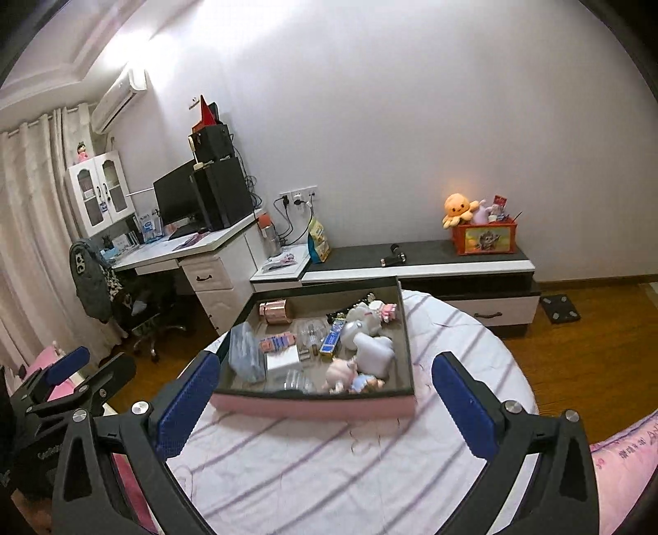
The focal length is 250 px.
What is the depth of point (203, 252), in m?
1.149
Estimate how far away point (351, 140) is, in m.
1.179
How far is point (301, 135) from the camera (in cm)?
122.3
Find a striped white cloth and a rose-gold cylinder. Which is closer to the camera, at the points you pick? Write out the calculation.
Striped white cloth: at (329, 460), depth ~ 23.1 cm
Rose-gold cylinder: at (274, 309), depth ~ 44.8 cm
Compare the depths: 23.1 < 44.8
Closer to the camera: striped white cloth
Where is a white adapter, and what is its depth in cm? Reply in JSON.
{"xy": [282, 356], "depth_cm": 36.3}
